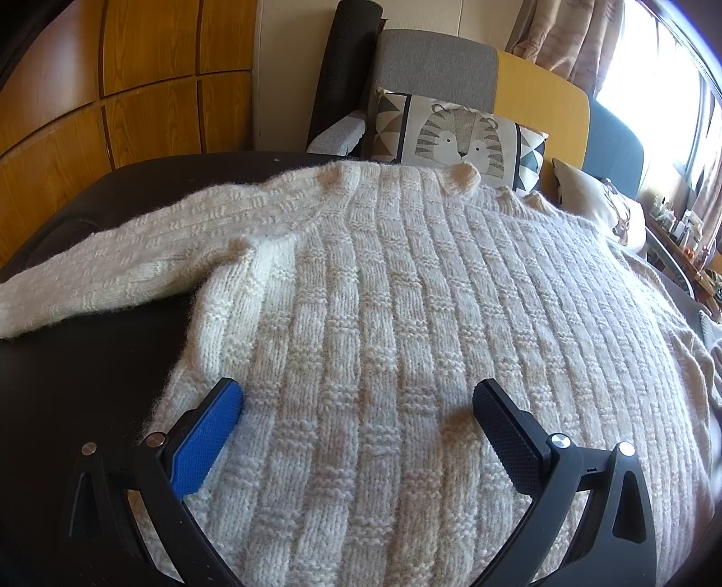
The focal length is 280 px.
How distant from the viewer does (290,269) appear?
0.160m

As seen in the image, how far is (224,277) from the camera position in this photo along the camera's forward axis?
129 millimetres

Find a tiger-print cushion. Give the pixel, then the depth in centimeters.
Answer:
(460, 136), 59.0 centimeters

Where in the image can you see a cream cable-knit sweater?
[406, 294]

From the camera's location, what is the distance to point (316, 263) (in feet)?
0.546

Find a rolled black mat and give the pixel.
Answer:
(348, 59)

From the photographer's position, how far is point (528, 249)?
0.199 metres

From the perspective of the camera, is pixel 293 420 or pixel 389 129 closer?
pixel 293 420

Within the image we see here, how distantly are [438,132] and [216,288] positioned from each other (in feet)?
2.277

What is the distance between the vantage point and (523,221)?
0.756ft

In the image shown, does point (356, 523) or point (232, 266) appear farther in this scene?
point (232, 266)

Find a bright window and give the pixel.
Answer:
(654, 68)

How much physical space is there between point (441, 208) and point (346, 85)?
756 mm

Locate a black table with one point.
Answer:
[90,361]

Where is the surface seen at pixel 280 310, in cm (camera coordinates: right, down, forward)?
(-3.9, 0.4, 13.9)

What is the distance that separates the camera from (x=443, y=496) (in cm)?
8.6

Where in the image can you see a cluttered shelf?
(677, 226)

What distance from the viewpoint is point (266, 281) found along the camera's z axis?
145 millimetres

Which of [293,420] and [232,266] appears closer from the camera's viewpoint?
[293,420]

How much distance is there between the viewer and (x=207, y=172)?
0.317 metres

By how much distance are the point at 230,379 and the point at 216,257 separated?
75 mm

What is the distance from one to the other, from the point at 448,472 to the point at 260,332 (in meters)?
0.106

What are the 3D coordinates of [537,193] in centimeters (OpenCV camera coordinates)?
(21.4, -13.0, 26.1)
